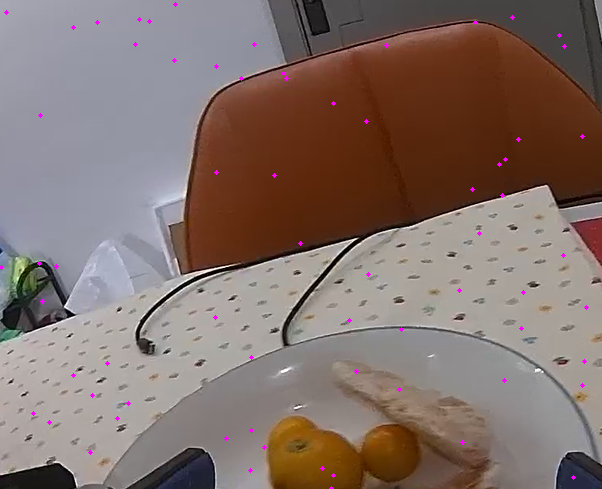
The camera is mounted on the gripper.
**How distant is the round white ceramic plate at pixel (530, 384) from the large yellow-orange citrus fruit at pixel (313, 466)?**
3.6 in

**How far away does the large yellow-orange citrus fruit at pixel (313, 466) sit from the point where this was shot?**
8.4 in

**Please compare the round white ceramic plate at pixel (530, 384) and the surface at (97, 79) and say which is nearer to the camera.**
The round white ceramic plate at pixel (530, 384)

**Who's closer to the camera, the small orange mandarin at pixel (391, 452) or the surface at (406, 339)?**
The small orange mandarin at pixel (391, 452)

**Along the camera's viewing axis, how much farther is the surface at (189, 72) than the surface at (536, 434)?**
55.8 in

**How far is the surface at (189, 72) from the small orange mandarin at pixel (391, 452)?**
61.0 in

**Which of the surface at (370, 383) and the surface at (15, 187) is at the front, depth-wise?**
The surface at (370, 383)

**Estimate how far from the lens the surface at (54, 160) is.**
69.0 in

